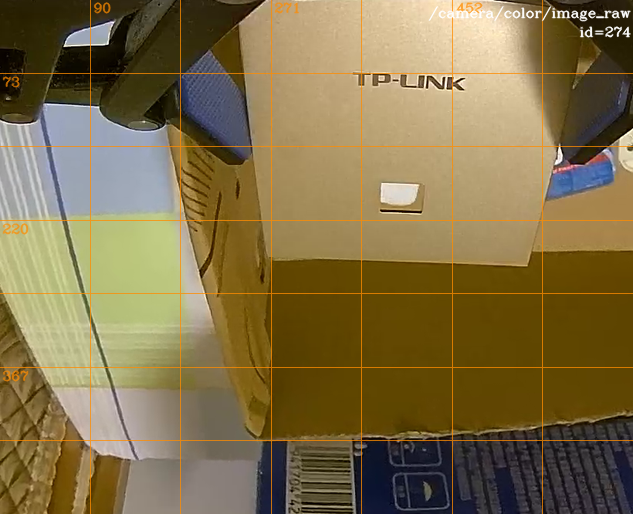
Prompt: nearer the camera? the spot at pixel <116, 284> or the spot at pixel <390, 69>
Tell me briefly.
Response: The spot at pixel <390, 69>, by the look of it.

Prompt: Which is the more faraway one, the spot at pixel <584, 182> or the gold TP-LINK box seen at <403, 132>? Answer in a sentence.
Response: The spot at pixel <584, 182> is further.

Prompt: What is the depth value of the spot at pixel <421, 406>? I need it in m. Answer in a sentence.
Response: It's roughly 0.27 meters from the lens.

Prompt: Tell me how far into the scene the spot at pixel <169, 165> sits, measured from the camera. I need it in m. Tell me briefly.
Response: Looks like 0.32 meters.

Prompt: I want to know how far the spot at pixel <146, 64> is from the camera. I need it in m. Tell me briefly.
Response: Roughly 0.08 meters from the viewpoint.

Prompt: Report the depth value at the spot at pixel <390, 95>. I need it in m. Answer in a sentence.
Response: The spot at pixel <390, 95> sits about 0.13 meters away.

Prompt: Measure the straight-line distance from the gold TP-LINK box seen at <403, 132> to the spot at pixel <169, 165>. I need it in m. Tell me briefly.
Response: 0.21 meters

